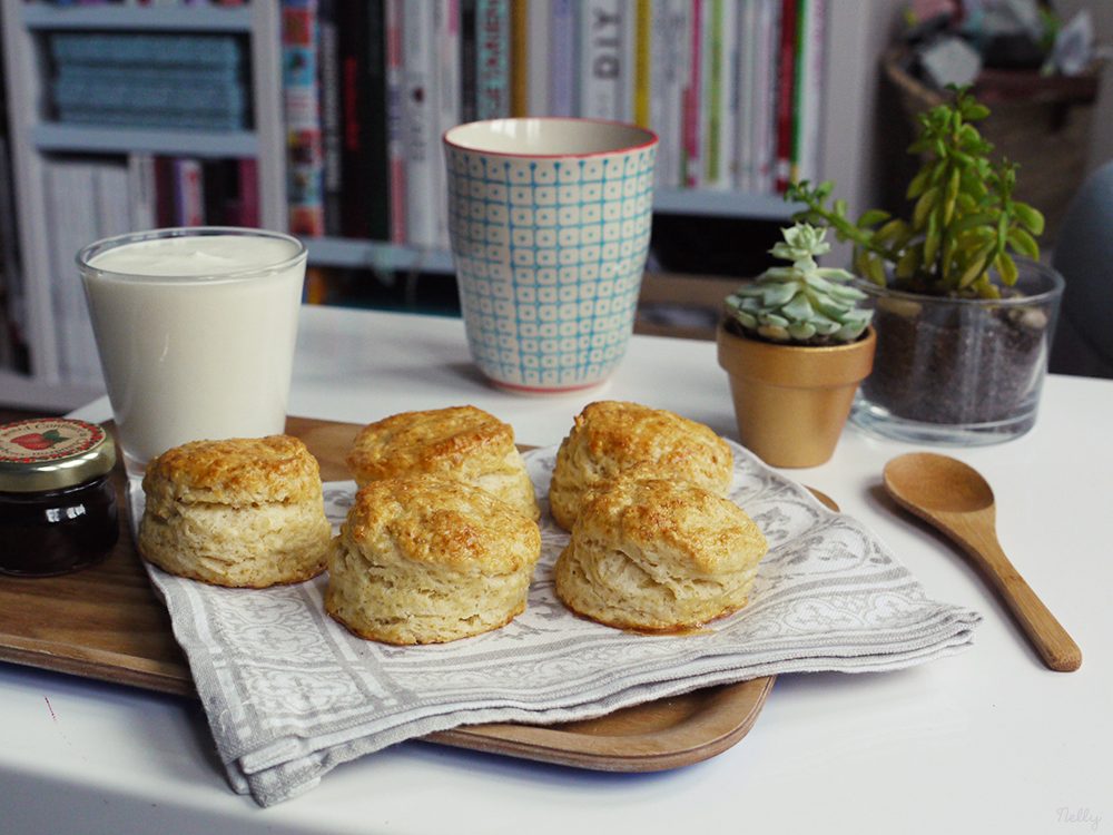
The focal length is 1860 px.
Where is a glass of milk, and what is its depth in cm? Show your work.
Pixel: (195, 332)
Edges: (139, 472), (217, 227)
Apparent span = √((217 − 139)² + (472 − 227)²) = 257 px
Real span ≈ 9.1 cm
Distance from the camera = focal length × real span ÷ apparent span = 1860 × 9.1 ÷ 257 = 65.9 cm
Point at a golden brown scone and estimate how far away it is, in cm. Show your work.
Pixel: (430, 562)
Edges: (330, 573), (539, 549)
Apparent span = √((539 − 330)² + (573 − 549)²) = 210 px
Real span ≈ 6.3 cm
Distance from the camera = focal length × real span ÷ apparent span = 1860 × 6.3 ÷ 210 = 55.8 cm
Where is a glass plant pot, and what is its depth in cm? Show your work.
Pixel: (959, 361)
Edges: (850, 416), (1057, 312)
Apparent span = √((1057 − 850)² + (416 − 312)²) = 232 px
Real span ≈ 8.9 cm
Distance from the camera = focal length × real span ÷ apparent span = 1860 × 8.9 ÷ 232 = 71.4 cm
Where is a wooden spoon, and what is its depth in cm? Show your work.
Pixel: (978, 539)
Edges: (909, 454), (1076, 668)
Apparent span = √((1076 − 909)² + (668 − 454)²) = 271 px
Real span ≈ 9.4 cm
Distance from the camera = focal length × real span ÷ apparent span = 1860 × 9.4 ÷ 271 = 64.5 cm
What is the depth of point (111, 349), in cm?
65.4
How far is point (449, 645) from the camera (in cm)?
54.9
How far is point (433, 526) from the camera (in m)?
0.552
